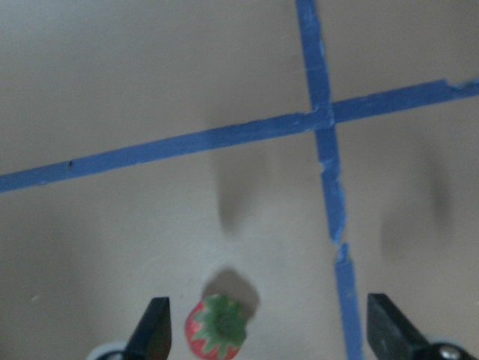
Question: what's the side-to-side gap from the fingers to the strawberry seen at column 215, row 328
Give it in centimeters.
Answer: 2.5 to the left

Question: depth of the strawberry seen at column 215, row 328
Give it in centimeters. Leave out the unit.
Answer: 17.6

